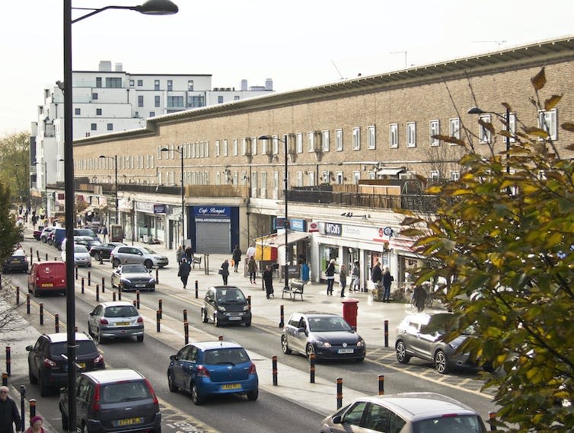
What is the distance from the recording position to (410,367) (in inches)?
1085

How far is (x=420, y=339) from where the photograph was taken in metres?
27.2

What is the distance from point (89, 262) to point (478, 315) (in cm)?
6177

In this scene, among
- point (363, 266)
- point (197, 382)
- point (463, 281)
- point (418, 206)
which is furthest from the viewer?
point (363, 266)

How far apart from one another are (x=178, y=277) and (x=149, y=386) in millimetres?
41120

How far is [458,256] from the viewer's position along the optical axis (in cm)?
632

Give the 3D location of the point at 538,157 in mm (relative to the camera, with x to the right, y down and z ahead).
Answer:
(1881, -444, 6750)

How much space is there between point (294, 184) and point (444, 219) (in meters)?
63.5

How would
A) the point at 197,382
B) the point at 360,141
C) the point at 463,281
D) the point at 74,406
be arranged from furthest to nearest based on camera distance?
the point at 360,141
the point at 197,382
the point at 74,406
the point at 463,281

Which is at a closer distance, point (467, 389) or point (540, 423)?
point (540, 423)

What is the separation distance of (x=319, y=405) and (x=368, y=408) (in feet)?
25.6

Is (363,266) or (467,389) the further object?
(363,266)

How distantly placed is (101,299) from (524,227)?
43.7 m

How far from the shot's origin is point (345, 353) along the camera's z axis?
27969 millimetres

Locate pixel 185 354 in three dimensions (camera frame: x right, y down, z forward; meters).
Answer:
(-2.70, 3.66, 23.98)

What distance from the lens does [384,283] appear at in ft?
143

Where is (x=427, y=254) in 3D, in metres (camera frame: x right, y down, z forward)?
(1.12, 0.30, 7.20)

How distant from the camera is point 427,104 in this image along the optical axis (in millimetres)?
52000

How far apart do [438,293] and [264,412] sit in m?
14.9

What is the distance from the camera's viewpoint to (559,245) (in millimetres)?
6129

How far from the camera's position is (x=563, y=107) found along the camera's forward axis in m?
41.8

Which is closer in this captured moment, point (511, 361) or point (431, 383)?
point (511, 361)

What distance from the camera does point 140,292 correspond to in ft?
167
